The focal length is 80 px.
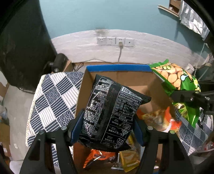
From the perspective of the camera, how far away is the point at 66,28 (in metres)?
0.523

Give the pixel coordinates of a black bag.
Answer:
(111, 114)

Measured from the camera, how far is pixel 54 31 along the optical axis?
52.3 cm

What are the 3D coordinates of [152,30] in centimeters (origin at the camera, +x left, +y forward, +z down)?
(-40.2, 48.9, -52.5)

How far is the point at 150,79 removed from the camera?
0.267 m

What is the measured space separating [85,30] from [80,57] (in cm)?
33.0

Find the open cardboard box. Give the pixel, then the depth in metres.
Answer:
[117, 75], 0.262 metres

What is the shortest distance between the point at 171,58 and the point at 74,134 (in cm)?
110.0

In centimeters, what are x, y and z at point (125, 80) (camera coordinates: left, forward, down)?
(-6.7, 28.6, -3.4)

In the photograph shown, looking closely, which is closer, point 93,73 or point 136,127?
point 136,127

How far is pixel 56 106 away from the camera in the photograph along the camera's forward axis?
11.44 inches

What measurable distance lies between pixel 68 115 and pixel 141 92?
297 mm

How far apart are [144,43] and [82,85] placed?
739 mm

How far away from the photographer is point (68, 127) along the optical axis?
0.246 feet

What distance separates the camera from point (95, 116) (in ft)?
0.317

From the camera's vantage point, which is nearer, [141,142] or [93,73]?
[141,142]

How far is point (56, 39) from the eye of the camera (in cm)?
60.8

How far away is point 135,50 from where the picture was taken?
71.7 cm

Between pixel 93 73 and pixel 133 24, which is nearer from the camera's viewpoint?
pixel 93 73
